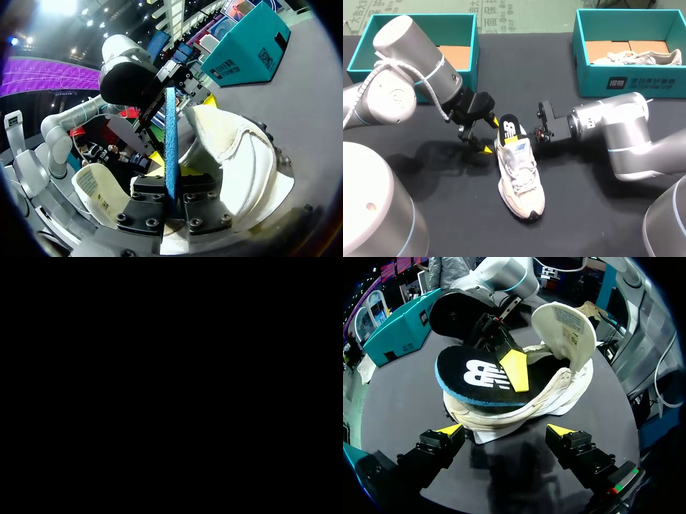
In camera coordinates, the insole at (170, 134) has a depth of 8.0 centimetres.
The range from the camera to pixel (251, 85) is 25.4 centimetres.
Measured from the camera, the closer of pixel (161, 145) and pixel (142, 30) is pixel (161, 145).
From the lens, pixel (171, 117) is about 8.2 centimetres away.
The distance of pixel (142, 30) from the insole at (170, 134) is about 764.8 centimetres.
